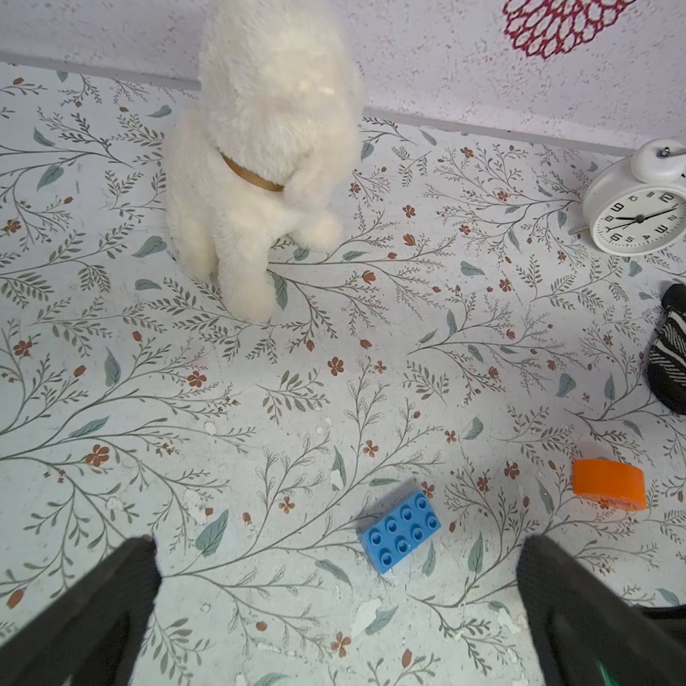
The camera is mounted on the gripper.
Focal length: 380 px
required lateral move for the light-blue brick located at 401,530: Right
the orange dome located at 607,483 side-to-side offset relative to the gripper: Right: 9.8 inches
end effector approach distance the light-blue brick located at 401,530: 6.1 inches
